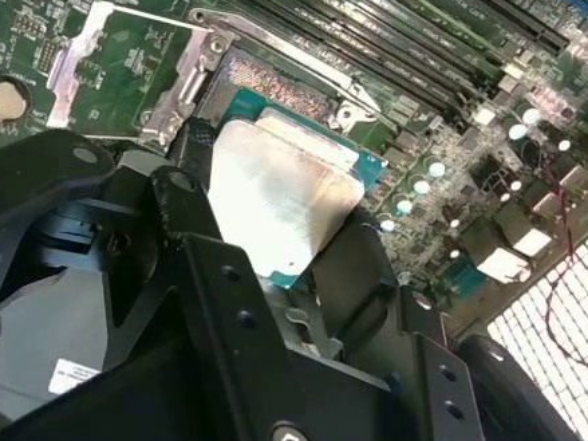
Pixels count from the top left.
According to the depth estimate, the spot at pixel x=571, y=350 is 10.1 inches from the camera.
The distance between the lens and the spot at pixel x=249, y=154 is 5.3 inches.
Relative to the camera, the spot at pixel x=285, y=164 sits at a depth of 5.4 inches.
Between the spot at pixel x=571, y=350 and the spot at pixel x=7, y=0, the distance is 11.8 inches.
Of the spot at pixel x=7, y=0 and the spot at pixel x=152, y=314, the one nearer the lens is the spot at pixel x=152, y=314.
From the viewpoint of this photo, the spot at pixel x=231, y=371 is 2.6 inches away.
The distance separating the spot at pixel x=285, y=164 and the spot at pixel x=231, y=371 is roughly 3.1 inches.
